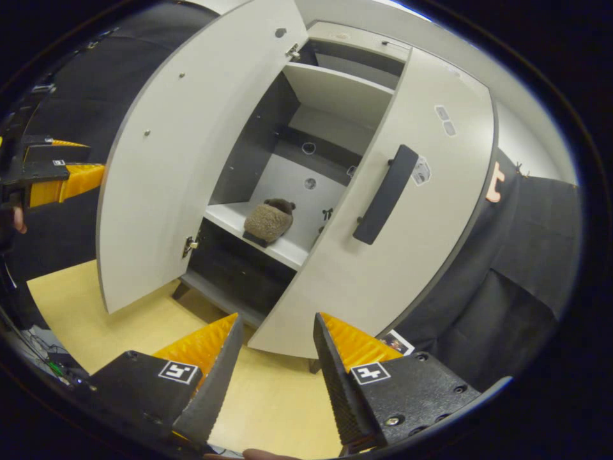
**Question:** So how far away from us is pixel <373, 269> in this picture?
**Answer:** 31.4 cm

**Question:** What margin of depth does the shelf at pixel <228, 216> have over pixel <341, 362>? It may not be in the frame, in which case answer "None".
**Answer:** 35.5 cm

